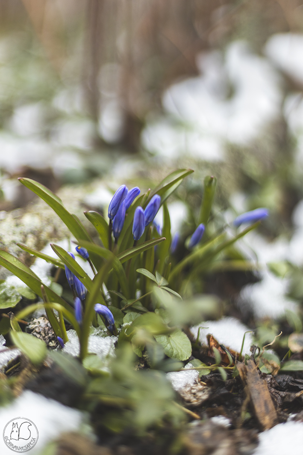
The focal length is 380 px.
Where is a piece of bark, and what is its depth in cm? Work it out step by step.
Pixel: (258, 394)
Edges: (243, 363), (271, 427)
Size in pixels = √((271 - 243)² + (427 - 363)²) = 70 px
True size ≈ 4.3 cm
Depth = focal length × true size / size in pixels = 380 × 4.3 / 70 = 23.3 cm
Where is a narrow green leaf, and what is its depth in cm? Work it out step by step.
Pixel: (92, 304)
Edges: (81, 360), (110, 251)
Size in pixels = √((110 - 81)² + (360 - 251)²) = 113 px
True size ≈ 6.1 cm
Depth = focal length × true size / size in pixels = 380 × 6.1 / 113 = 20.5 cm
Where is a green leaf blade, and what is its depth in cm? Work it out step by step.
Pixel: (57, 208)
Edges: (22, 177), (91, 240)
Size in pixels = √((91 - 22)² + (240 - 177)²) = 93 px
True size ≈ 6.3 cm
Depth = focal length × true size / size in pixels = 380 × 6.3 / 93 = 25.7 cm
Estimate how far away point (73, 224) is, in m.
0.259
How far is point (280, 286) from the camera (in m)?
0.378
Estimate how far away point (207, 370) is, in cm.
24.9
